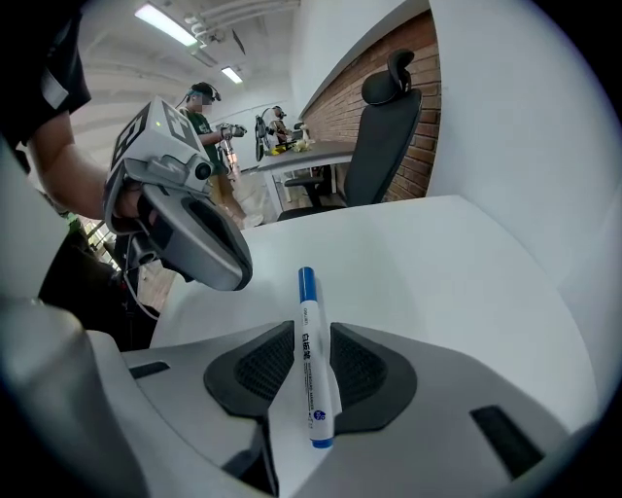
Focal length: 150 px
The distance of the marker at [308, 336] from the point at [366, 122] is about 74 centimeters.
The 3D distance between the point at [192, 290] and the point at [382, 229] comes to 28 centimeters.
The camera depth at the marker at [308, 336] is 11 centimeters.
The real-world distance between the point at [344, 120] and the point at [318, 302] is approximately 167 centimeters.
The distance of the point at [338, 298] from the point at [251, 187] is about 338 centimeters.
As far as I can tell, the point at [251, 187] is 291 centimeters from the camera.
